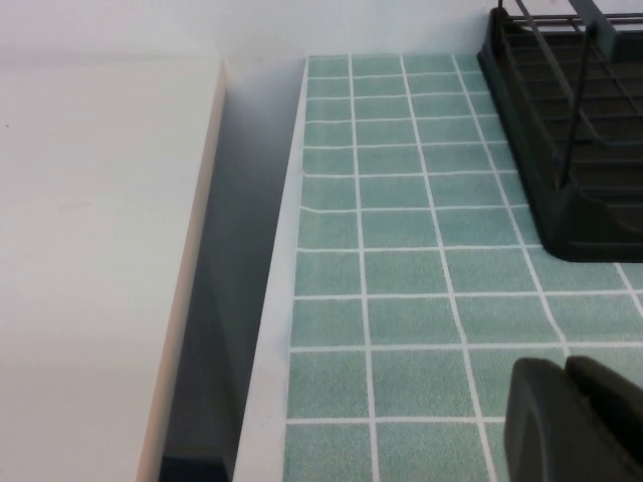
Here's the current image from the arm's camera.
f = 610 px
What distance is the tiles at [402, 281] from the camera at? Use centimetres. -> 37.1
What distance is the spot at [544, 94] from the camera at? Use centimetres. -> 49.5
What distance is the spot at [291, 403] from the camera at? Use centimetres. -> 30.6
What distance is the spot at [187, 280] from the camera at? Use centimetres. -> 41.2
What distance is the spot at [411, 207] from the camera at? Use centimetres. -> 43.0
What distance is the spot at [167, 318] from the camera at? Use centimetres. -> 36.6
